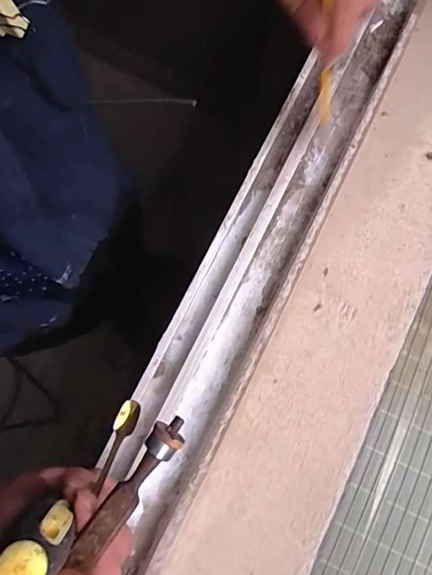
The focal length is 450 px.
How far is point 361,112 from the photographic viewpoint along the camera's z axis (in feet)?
1.307

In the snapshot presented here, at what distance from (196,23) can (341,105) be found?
97.5 centimetres

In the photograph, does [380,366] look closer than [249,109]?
Yes

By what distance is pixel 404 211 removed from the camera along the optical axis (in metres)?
0.422

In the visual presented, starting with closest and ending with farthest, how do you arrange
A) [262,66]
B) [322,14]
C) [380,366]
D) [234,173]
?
[322,14], [380,366], [262,66], [234,173]

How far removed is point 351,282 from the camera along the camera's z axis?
417mm

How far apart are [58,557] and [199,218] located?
1.231 metres

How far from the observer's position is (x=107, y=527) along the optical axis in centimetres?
27.2

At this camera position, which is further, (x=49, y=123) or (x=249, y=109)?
(x=249, y=109)

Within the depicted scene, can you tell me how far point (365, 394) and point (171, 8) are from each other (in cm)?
116.9

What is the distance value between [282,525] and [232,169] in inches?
45.92

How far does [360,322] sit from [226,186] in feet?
3.505

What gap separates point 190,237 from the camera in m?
1.411

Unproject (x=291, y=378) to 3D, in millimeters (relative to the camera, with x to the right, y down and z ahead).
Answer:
(68, 80, 408)

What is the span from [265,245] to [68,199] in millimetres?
167

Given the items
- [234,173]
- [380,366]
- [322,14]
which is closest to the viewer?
[322,14]

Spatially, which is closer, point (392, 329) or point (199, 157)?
point (392, 329)

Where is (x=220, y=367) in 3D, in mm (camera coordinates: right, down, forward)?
(4, 65, 383)

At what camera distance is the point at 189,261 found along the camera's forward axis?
140.3 cm

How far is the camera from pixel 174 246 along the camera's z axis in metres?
1.408

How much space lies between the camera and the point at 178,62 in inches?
50.24

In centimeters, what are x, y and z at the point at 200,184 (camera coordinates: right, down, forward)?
(-4.9, -33.3, 141.9)

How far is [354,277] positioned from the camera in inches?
16.43
